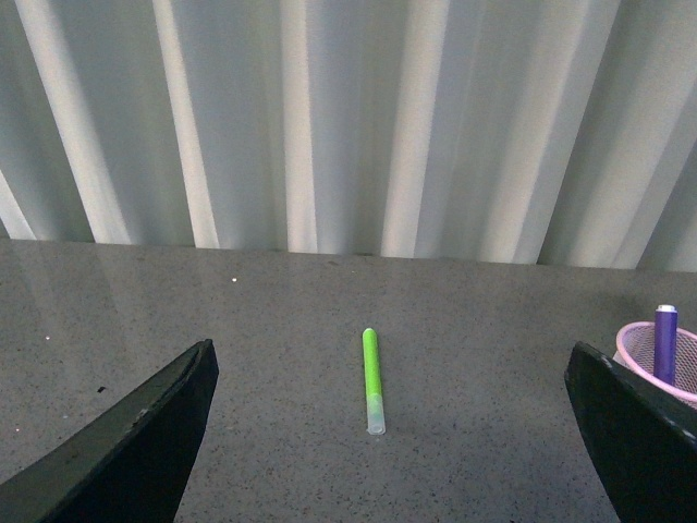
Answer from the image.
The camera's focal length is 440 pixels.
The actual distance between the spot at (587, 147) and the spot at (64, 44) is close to 70.4 centimetres.
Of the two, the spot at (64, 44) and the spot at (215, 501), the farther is the spot at (64, 44).
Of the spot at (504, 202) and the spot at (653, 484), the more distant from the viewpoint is the spot at (504, 202).
